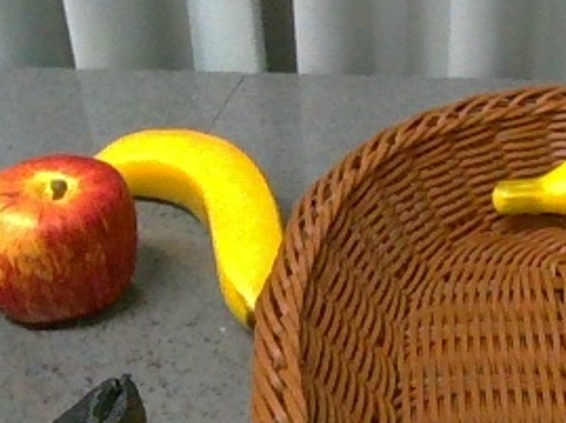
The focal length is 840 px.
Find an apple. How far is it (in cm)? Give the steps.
Position in the image: (53, 232)
Edge pixels: (38, 159), (70, 318)
Size in pixels = sqrt((70 - 38)^2 + (318 - 159)^2) = 162 px
Physical size ≈ 7.0 cm
Distance from the camera = focal length * physical size / size in pixels = 840 * 7.0 / 162 = 36.3 cm
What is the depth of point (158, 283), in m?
0.393
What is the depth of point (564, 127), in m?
0.416
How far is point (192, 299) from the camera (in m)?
0.382
